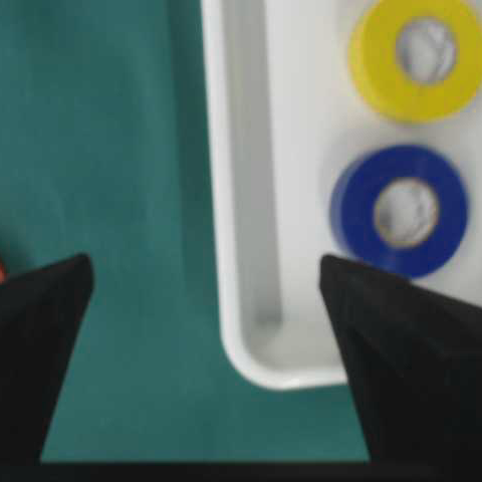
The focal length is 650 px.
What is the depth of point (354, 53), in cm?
34.9
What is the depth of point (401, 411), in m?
0.121
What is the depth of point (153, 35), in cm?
34.1
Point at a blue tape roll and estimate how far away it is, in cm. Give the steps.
Location: (367, 176)
Opposite edges: (339, 179), (463, 234)
Apparent size = sqrt((463 - 339)^2 + (234 - 179)^2) = 136 px
True size: about 7.6 cm
Depth = focal length * true size / apparent size = 650 * 7.6 / 136 = 36.3 cm
